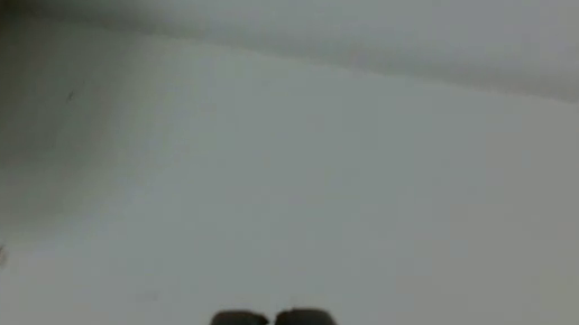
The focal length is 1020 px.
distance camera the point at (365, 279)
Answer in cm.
51.7
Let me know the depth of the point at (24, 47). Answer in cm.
62.9
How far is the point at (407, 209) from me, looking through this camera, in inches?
22.1
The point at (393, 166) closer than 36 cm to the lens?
no
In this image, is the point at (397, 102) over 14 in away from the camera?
yes
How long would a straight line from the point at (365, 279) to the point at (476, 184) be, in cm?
10.5
